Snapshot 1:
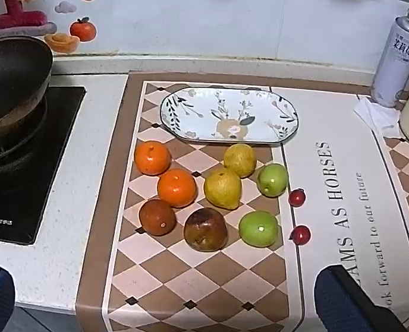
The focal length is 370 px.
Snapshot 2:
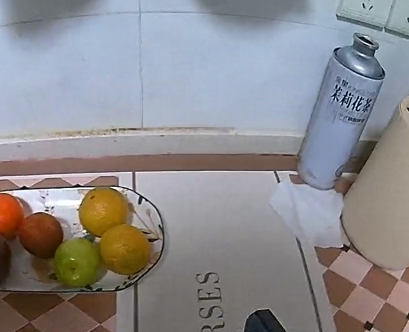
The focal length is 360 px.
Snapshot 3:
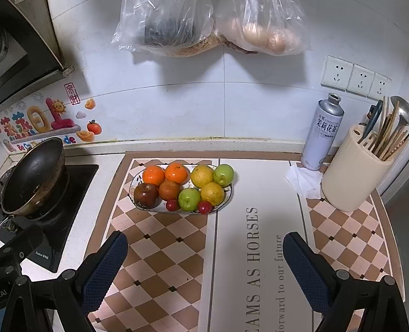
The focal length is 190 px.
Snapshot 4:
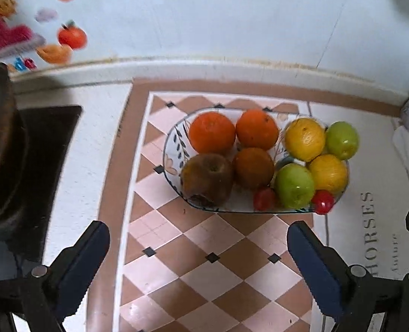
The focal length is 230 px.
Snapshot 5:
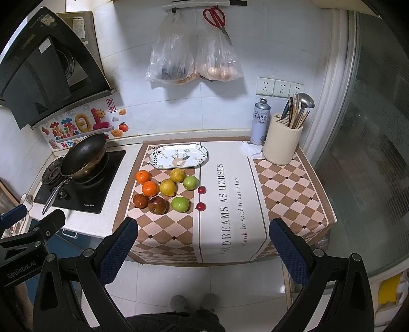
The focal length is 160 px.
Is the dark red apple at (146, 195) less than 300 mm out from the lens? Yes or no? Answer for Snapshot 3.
No
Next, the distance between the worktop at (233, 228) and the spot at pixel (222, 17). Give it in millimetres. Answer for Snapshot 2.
278 mm
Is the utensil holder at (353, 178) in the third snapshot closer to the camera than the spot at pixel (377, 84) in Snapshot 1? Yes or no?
Yes
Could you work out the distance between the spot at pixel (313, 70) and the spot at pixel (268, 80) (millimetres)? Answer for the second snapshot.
74 mm
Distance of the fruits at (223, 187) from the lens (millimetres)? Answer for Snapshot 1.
582 mm
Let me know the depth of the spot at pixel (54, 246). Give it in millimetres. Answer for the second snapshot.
381 mm
